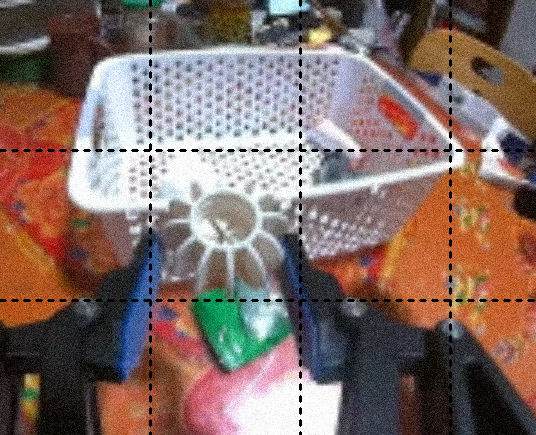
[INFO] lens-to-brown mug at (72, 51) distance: 384 mm.
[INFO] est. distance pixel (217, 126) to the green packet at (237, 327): 234 mm.
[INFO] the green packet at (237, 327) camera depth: 256 mm.
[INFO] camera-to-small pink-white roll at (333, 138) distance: 392 mm.
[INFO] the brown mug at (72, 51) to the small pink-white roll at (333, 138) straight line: 376 mm.
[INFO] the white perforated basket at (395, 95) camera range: 324 mm.
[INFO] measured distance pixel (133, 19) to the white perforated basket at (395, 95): 353 mm.
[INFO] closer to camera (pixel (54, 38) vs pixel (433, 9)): Pixel (54, 38).
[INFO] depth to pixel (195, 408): 224 mm.
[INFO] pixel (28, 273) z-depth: 257 mm.
